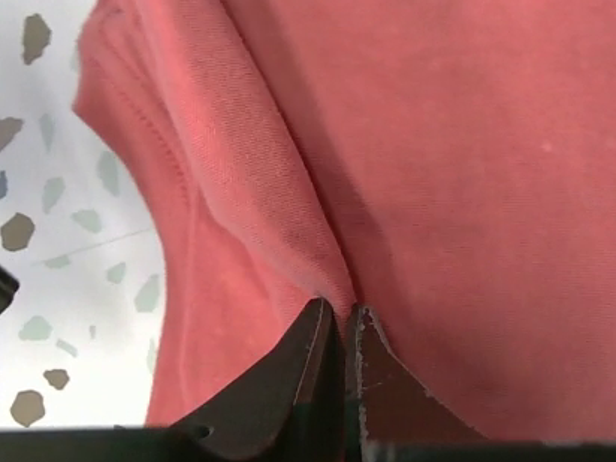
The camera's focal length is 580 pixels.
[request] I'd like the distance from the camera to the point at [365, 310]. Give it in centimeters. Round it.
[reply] 13 cm
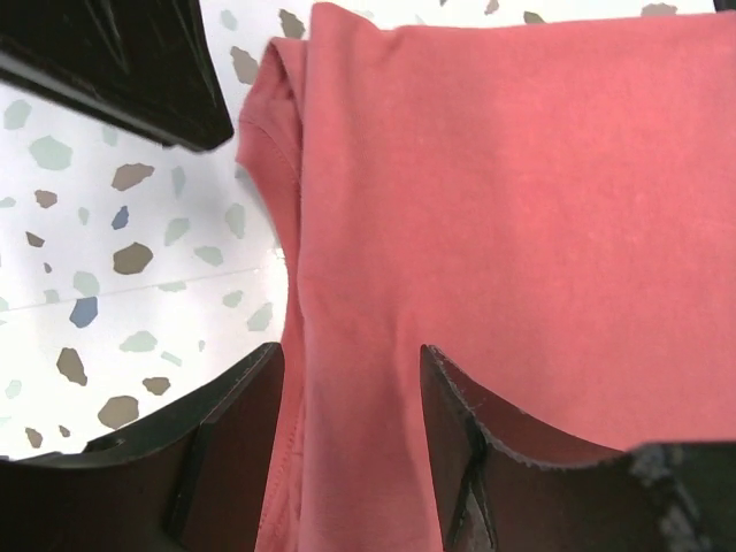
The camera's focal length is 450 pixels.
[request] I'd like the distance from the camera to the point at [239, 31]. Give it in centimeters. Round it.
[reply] 22 cm
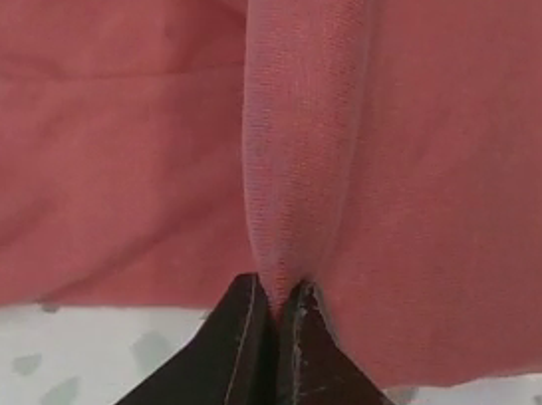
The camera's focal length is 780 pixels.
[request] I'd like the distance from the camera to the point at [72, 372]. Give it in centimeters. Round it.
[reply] 27 cm
